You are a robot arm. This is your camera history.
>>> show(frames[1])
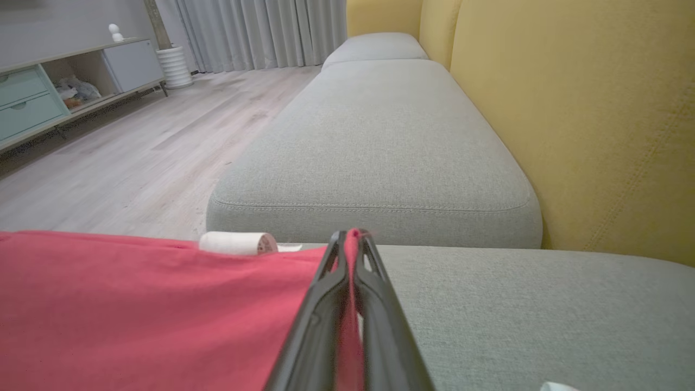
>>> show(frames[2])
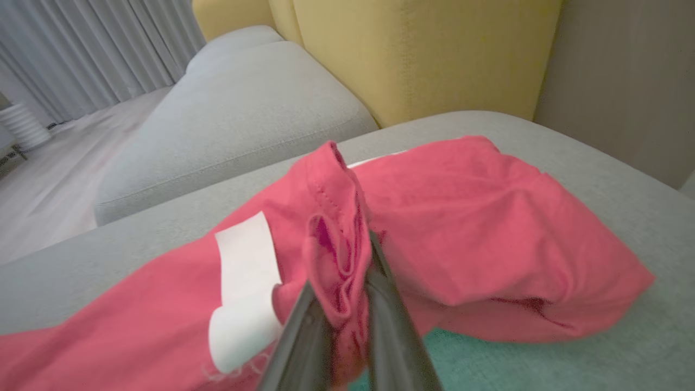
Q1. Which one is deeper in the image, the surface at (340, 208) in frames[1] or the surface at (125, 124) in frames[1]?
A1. surface at (125, 124) in frames[1]

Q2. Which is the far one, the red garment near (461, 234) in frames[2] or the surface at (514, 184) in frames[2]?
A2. surface at (514, 184) in frames[2]

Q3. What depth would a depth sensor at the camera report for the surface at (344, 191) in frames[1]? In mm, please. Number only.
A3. 411

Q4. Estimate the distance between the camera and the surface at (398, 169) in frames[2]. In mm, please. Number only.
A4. 197

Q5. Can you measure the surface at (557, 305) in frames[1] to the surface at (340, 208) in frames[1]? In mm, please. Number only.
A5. 275

